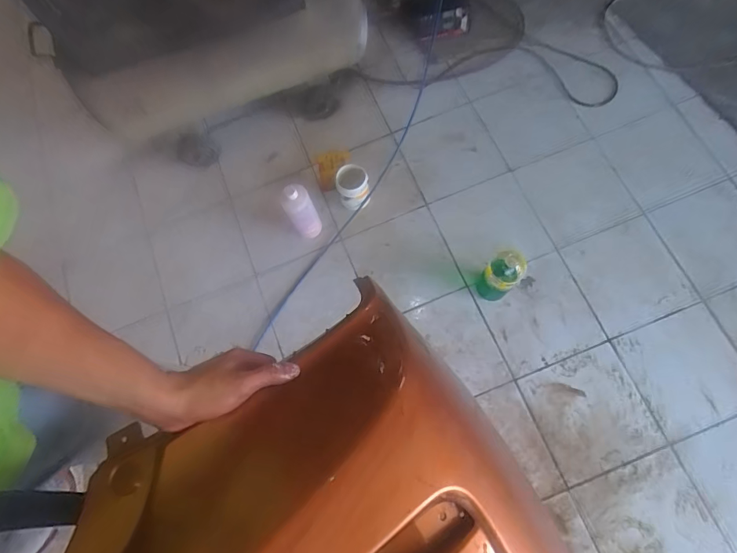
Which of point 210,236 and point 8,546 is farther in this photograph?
point 210,236

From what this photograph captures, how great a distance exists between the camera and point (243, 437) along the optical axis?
0.390 metres

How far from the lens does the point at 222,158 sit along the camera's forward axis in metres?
1.430

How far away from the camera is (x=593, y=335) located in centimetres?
124.1

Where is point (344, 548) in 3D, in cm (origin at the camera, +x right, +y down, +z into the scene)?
(-1.9, 21.6, 32.2)

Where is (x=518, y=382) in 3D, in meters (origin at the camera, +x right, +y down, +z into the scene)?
(0.449, 0.316, 1.214)

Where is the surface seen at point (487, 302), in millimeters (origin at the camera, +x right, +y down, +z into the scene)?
(374, 81, 1276)

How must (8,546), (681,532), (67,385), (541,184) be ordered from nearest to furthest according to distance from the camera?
(67,385) < (8,546) < (681,532) < (541,184)

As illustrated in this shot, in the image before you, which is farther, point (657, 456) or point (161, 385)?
point (657, 456)

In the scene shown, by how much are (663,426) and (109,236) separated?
1.794m

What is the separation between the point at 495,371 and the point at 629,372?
403 mm

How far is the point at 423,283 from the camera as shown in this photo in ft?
4.188

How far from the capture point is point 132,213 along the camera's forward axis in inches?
52.63

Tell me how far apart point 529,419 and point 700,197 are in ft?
3.307

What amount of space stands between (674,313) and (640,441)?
413 mm

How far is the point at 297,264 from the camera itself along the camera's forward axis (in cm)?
131.5

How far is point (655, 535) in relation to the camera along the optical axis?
1.091 metres

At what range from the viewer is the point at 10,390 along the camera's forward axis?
1.398ft

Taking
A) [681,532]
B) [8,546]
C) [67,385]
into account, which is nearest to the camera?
[67,385]

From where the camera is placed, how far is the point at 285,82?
1202mm

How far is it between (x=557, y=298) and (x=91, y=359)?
4.060 ft

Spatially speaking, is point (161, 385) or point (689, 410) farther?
point (689, 410)

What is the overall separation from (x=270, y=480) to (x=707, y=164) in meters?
1.799
